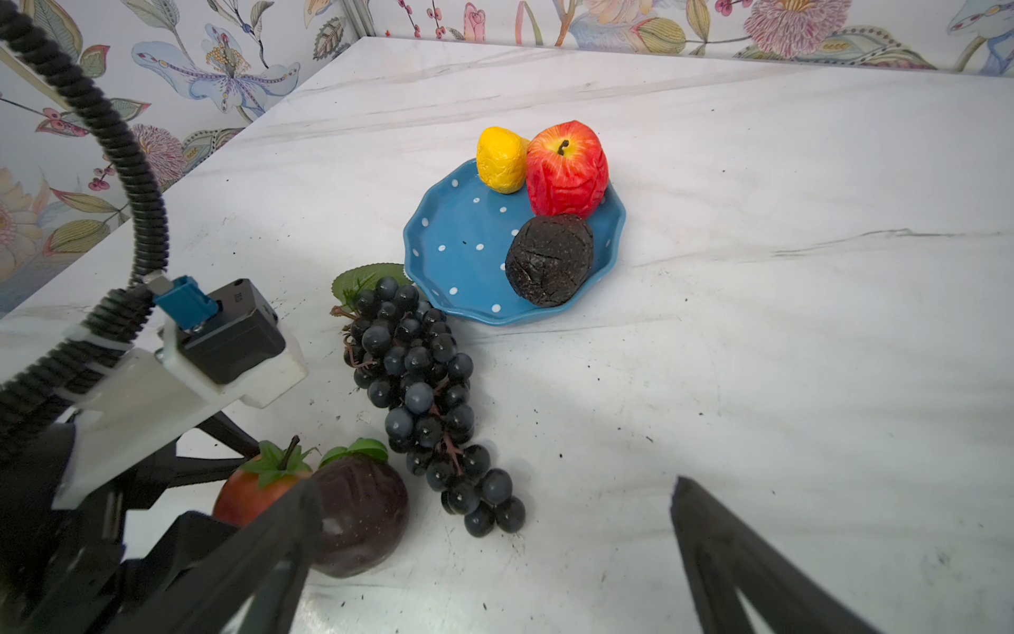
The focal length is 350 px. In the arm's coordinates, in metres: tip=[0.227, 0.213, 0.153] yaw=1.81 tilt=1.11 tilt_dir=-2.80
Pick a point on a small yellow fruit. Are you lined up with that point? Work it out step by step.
Small yellow fruit: at (500, 159)
Spot straight below the gripper: (545, 550)
Offset right in the picture ≈ -0.013 m
Offset up in the picture ≈ 0.269 m
Picture right, in the arm's axes = (cos(yaw), sin(yaw)) = (cos(1.81), sin(1.81)) = (-0.237, 0.972)
Picture up, in the arm's axes = (-sin(yaw), cos(yaw)) = (-0.972, -0.237)
Move = offset right × picture right + offset up × picture up = -0.013 × (-0.237, 0.972) + 0.269 × (-0.972, -0.237) = (-0.258, -0.076) m
Target = tip + move = (0.227, 0.213) + (-0.258, -0.076) = (-0.031, 0.137) m
Length of the move = √((-0.258)² + (-0.076)²) = 0.269 m
Lined up (within 0.02 m)? 0.269 ≥ 0.02, so no
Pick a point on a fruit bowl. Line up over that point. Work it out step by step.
Fruit bowl: at (460, 241)
Spot straight below the gripper: (545, 550)
Offset right in the picture ≈ -0.060 m
Offset up in the picture ≈ 0.229 m
Picture right, in the arm's axes = (cos(yaw), sin(yaw)) = (cos(1.81), sin(1.81)) = (-0.237, 0.972)
Picture up, in the arm's axes = (-sin(yaw), cos(yaw)) = (-0.972, -0.237)
Move = offset right × picture right + offset up × picture up = -0.060 × (-0.237, 0.972) + 0.229 × (-0.972, -0.237) = (-0.208, -0.113) m
Target = tip + move = (0.227, 0.213) + (-0.208, -0.113) = (0.019, 0.100) m
Length of the move = √((-0.208)² + (-0.113)²) = 0.237 m
Lined up before moving (within 0.02 m)? 0.237 ≥ 0.02, so no
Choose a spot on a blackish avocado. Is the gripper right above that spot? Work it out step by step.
Blackish avocado: at (549, 261)
Spot straight below the gripper: (545, 550)
Offset right in the picture ≈ 0.020 m
Offset up in the picture ≈ 0.149 m
Picture right, in the arm's axes = (cos(yaw), sin(yaw)) = (cos(1.81), sin(1.81)) = (-0.237, 0.972)
Picture up, in the arm's axes = (-sin(yaw), cos(yaw)) = (-0.972, -0.237)
Move = offset right × picture right + offset up × picture up = 0.020 × (-0.237, 0.972) + 0.149 × (-0.972, -0.237) = (-0.150, -0.016) m
Target = tip + move = (0.227, 0.213) + (-0.150, -0.016) = (0.077, 0.197) m
Length of the move = √((-0.150)² + (-0.016)²) = 0.151 m
Lined up (within 0.02 m)? 0.151 ≥ 0.02, so no
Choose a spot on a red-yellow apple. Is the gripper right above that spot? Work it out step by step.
Red-yellow apple: at (567, 171)
Spot straight below the gripper: (545, 550)
Offset right in the picture ≈ 0.041 m
Offset up in the picture ≈ 0.222 m
Picture right, in the arm's axes = (cos(yaw), sin(yaw)) = (cos(1.81), sin(1.81)) = (-0.237, 0.972)
Picture up, in the arm's axes = (-sin(yaw), cos(yaw)) = (-0.972, -0.237)
Move = offset right × picture right + offset up × picture up = 0.041 × (-0.237, 0.972) + 0.222 × (-0.972, -0.237) = (-0.226, -0.013) m
Target = tip + move = (0.227, 0.213) + (-0.226, -0.013) = (0.001, 0.200) m
Length of the move = √((-0.226)² + (-0.013)²) = 0.226 m
Lined up (within 0.02 m)? 0.226 ≥ 0.02, so no
